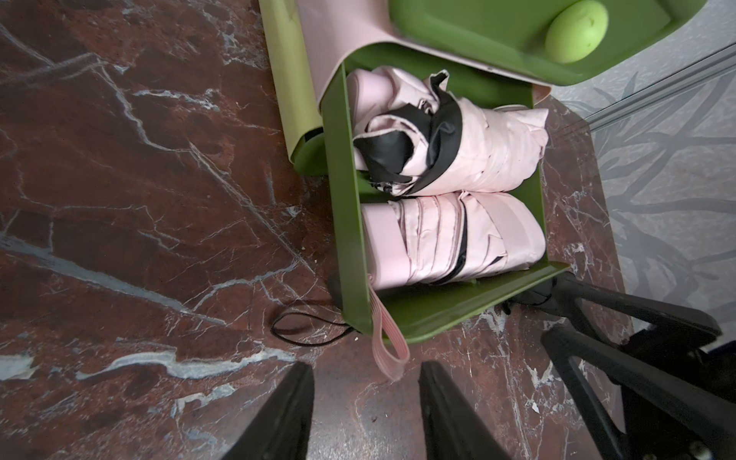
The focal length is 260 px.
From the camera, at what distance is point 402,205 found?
0.562 feet

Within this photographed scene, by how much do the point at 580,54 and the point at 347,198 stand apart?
13.5cm

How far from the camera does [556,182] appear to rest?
0.510m

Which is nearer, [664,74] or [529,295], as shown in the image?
[529,295]

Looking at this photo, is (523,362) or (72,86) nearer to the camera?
(72,86)

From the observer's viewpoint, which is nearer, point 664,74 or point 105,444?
point 105,444

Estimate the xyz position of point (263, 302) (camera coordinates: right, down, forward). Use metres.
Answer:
(-0.082, 0.055, 0.206)

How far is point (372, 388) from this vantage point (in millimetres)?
236

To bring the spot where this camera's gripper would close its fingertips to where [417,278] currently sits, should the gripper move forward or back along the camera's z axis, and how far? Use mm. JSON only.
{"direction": "forward", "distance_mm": 67}

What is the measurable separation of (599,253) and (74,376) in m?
0.771

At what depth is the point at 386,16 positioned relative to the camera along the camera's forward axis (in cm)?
11.8

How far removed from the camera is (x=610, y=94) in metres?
0.635

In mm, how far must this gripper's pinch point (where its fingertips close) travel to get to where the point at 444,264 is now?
91

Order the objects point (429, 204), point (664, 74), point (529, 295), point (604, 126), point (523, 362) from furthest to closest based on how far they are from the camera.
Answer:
1. point (604, 126)
2. point (664, 74)
3. point (523, 362)
4. point (529, 295)
5. point (429, 204)

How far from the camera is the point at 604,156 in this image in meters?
0.693

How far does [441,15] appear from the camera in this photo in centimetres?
10.7

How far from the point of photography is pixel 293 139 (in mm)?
201

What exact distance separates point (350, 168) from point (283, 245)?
118 millimetres

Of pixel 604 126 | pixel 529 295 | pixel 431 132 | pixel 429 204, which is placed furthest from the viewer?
pixel 604 126

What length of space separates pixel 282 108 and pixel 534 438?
461 mm

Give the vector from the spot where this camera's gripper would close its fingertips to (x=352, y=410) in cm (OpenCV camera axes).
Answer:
(-1.2, 9.7, 12.8)

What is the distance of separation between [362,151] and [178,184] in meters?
0.150

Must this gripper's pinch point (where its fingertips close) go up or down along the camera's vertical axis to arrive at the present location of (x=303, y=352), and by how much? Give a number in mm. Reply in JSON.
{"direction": "down", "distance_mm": 46}

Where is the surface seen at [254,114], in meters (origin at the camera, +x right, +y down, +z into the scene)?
(-0.102, -0.097, 0.233)

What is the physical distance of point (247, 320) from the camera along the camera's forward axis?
0.198 metres

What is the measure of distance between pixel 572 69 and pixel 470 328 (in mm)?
254

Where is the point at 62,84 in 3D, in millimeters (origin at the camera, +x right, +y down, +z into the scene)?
(-204, -90, 172)
